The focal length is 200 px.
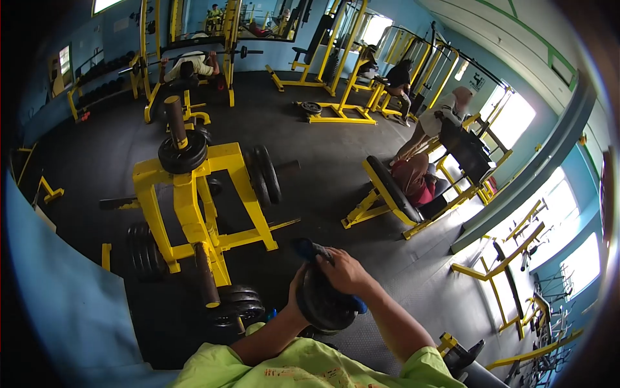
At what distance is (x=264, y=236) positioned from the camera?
1.117 m

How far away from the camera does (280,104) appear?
2517 millimetres

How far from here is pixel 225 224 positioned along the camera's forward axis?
153.2cm

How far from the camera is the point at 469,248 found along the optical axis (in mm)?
2099

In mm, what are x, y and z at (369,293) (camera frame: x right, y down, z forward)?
(106, 179, 325)

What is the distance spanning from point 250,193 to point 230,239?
1.468 feet

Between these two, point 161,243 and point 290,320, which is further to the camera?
point 161,243

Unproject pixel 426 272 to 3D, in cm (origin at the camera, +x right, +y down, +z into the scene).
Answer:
(117.1, 77.0, 167.6)

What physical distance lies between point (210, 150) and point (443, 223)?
2612 mm

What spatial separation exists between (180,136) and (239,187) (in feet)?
1.035

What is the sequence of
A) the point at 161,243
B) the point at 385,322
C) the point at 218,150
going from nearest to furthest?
the point at 385,322, the point at 218,150, the point at 161,243

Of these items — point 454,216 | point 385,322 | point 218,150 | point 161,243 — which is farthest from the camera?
point 454,216

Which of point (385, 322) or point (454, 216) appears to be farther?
point (454, 216)

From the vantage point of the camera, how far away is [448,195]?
2473mm

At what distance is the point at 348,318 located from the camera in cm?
34.2

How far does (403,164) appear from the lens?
4.587 ft

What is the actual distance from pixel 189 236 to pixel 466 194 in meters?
2.445

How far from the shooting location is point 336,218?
6.102ft

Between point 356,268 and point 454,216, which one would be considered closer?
point 356,268

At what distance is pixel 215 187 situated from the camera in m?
1.182

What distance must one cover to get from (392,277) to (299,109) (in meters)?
2.277

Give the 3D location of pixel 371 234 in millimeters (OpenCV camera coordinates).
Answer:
(561, 351, 1774)

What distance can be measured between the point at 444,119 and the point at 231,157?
2.174m
